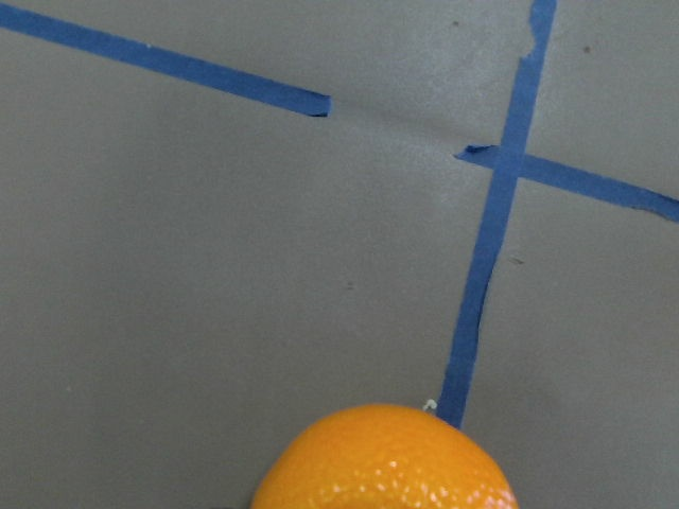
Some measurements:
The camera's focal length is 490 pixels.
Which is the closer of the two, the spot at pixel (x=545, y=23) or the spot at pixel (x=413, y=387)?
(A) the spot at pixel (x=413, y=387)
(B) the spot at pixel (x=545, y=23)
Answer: (A) the spot at pixel (x=413, y=387)
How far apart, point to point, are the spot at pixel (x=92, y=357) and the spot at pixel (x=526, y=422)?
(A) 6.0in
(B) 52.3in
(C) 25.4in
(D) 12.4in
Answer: (A) 6.0in
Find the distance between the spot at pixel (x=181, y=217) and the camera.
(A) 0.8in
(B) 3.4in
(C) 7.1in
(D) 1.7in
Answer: (C) 7.1in
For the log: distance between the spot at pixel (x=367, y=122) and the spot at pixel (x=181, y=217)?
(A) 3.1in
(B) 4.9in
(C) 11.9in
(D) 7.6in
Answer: (A) 3.1in
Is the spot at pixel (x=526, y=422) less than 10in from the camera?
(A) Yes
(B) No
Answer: (A) Yes
